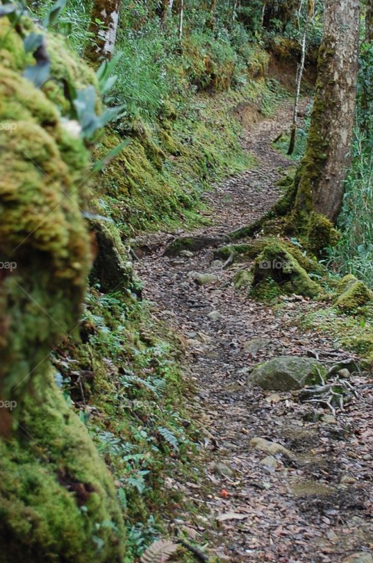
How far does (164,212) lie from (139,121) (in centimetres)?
157

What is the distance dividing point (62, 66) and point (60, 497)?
1.30m

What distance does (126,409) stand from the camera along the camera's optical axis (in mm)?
3610

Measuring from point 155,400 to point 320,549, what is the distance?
4.21 ft

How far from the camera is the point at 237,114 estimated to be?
17.3 meters

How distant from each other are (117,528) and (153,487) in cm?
99

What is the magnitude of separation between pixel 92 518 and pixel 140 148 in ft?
27.5

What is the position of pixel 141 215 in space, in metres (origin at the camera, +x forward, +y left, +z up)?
(9.01, 0.63, 0.94)

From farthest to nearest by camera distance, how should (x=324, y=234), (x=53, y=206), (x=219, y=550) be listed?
(x=324, y=234) > (x=219, y=550) > (x=53, y=206)

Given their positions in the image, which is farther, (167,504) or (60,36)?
(167,504)

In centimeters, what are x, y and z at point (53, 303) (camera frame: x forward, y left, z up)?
(122, 25, -4)

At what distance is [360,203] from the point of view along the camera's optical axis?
7789 mm

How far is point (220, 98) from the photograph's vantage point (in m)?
16.5

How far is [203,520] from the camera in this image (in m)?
3.38

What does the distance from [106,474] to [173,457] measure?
4.57ft

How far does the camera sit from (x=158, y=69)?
1214 cm

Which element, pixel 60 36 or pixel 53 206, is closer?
pixel 53 206

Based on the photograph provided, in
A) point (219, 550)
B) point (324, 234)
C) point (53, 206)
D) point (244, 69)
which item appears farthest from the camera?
point (244, 69)

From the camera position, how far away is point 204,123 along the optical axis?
46.8 feet

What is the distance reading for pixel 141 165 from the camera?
31.9 feet

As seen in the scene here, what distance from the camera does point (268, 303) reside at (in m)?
6.81

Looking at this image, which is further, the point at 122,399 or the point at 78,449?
the point at 122,399

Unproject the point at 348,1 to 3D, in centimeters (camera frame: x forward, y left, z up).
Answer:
(785, -208, 361)
